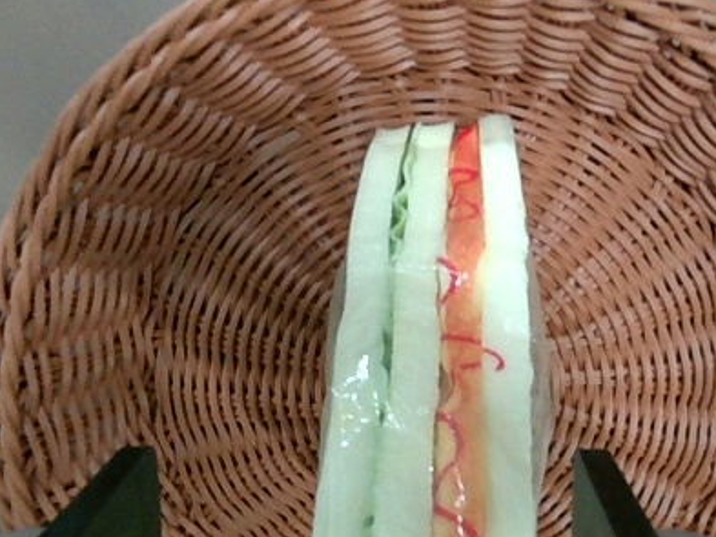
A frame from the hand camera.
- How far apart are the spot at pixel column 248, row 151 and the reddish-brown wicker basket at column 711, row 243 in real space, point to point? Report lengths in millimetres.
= 168
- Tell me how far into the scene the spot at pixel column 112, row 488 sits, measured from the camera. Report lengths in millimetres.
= 135
